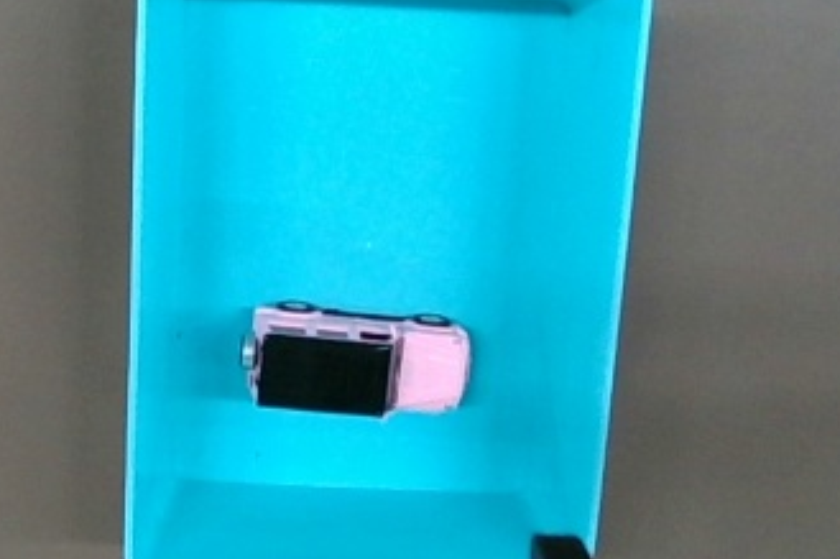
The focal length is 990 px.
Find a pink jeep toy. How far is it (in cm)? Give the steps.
Position in the image: (315, 358)
Endpoints: (244, 351), (468, 370)
Size in pixels = √((468 - 244)² + (370 - 351)²) = 225 px
Physical size ≈ 12.6 cm
Distance from the camera = focal length · physical size / size in pixels = 990 · 12.6 / 225 = 55.4 cm
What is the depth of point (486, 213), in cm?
57.2
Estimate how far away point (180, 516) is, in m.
0.560
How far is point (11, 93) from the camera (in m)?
0.562
